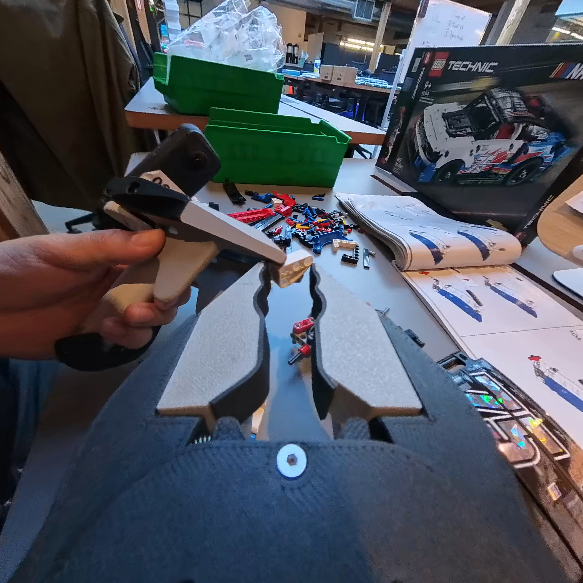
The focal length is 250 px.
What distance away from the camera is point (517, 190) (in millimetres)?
420

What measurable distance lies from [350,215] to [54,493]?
48.5cm

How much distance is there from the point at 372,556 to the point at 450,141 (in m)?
0.690

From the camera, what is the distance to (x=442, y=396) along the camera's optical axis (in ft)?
0.219

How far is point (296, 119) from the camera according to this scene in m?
0.629

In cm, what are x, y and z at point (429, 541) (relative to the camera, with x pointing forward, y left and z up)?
(4.1, -2.2, -4.0)

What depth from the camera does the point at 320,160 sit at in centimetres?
51.6

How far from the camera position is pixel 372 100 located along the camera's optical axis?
9.412 feet

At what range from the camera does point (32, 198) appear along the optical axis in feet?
3.272

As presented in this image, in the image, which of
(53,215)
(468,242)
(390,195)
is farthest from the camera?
(53,215)

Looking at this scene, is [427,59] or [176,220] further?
[427,59]

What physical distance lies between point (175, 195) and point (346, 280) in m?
0.230

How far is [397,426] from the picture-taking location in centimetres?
6.0

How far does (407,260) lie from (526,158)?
0.987 feet

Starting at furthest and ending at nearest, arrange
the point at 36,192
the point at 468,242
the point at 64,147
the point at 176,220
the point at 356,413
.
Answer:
the point at 36,192 → the point at 64,147 → the point at 468,242 → the point at 176,220 → the point at 356,413

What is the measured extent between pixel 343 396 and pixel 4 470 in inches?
11.71

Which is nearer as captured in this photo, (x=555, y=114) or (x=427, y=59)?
(x=555, y=114)

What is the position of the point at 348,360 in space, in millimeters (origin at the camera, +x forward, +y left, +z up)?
(77, -18, -21)

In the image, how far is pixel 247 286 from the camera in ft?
0.365

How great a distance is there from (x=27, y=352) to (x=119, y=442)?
0.161 metres

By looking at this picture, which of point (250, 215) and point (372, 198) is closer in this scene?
point (250, 215)

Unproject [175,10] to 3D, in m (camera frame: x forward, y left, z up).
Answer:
(3.073, 1.446, 3.504)

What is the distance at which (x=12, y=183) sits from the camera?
71.5 centimetres
